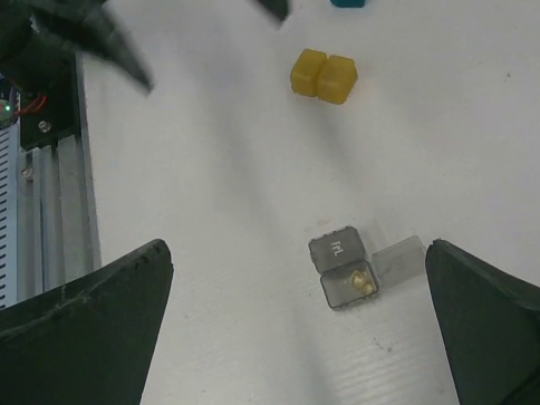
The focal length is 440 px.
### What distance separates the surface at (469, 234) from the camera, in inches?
I'd say 12.8 in.

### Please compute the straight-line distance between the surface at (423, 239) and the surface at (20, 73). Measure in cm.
About 46.7 cm apart.

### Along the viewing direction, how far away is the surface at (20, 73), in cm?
Maybe 50.3 cm.

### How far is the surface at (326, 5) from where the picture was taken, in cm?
The surface at (326, 5) sits about 47.8 cm away.

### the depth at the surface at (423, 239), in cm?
Approximately 33.4 cm.

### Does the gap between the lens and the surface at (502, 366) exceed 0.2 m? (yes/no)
no

